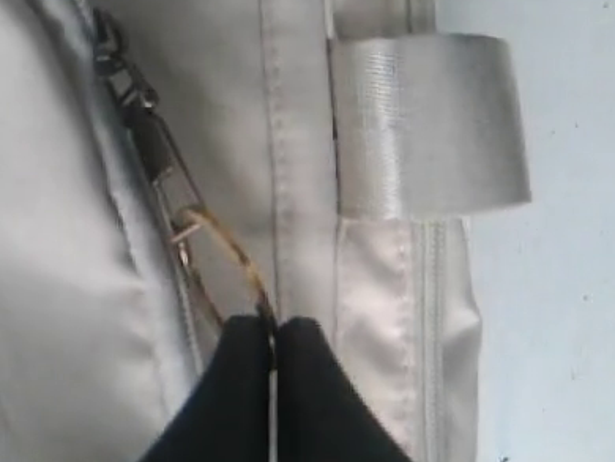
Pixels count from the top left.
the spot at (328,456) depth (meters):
0.08
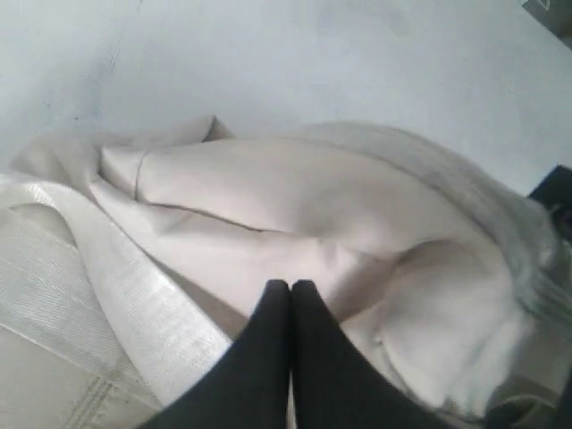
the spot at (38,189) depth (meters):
0.16
